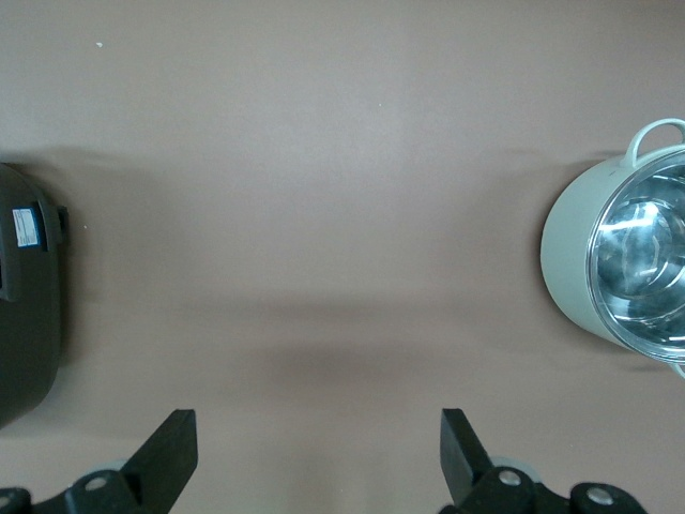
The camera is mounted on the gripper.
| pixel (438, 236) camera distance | 58 centimeters |
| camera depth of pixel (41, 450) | 63 centimeters |
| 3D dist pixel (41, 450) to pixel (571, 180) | 87 centimeters |
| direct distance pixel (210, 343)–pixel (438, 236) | 36 centimeters |
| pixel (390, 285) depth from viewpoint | 59 centimeters |
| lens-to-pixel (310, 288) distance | 59 centimeters |
